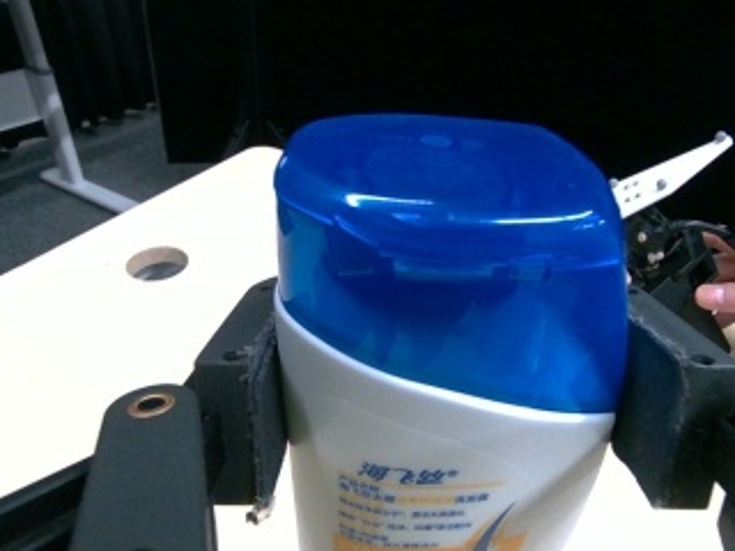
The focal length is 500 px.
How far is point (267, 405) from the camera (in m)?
0.078
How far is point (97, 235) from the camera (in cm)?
44.6
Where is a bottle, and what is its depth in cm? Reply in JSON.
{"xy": [444, 311], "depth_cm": 6.5}
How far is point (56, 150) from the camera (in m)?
1.563
